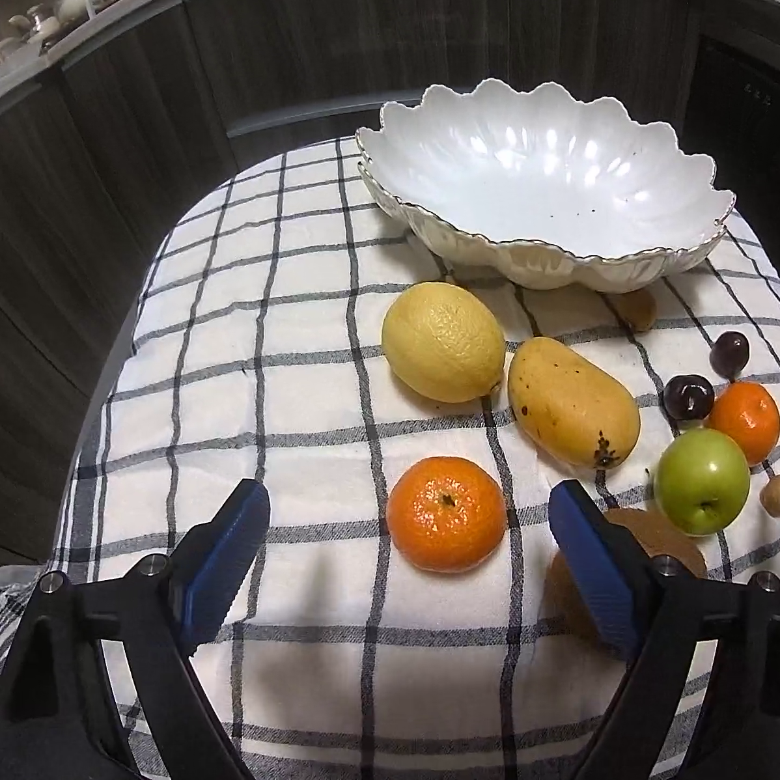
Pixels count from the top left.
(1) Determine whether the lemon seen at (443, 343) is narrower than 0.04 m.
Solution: No.
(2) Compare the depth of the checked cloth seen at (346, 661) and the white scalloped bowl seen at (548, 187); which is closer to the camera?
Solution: checked cloth
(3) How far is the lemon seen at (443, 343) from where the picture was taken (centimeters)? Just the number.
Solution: 17.4
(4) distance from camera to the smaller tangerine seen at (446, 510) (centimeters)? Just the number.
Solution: 14.0
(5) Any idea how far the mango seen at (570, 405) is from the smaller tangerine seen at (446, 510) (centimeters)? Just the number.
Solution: 7.0
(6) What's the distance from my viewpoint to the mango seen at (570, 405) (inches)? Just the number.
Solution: 6.4
